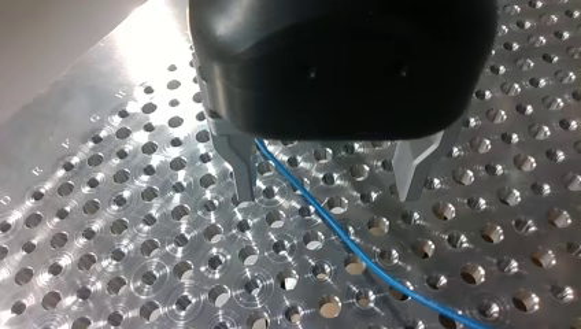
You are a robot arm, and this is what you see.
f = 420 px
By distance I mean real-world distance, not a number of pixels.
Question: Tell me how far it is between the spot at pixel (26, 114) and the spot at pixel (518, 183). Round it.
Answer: 26 centimeters

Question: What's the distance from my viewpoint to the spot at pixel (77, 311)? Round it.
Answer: 17 centimeters

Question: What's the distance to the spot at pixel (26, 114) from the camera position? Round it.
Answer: 24 centimeters

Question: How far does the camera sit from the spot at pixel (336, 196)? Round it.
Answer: 19 centimeters

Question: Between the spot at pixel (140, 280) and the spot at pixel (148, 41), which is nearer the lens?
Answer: the spot at pixel (140, 280)

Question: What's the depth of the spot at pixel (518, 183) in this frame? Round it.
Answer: 18 centimeters

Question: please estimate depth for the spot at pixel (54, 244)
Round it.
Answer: 19 centimeters

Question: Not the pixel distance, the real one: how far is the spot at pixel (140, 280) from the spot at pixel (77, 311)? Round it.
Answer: 3 centimeters

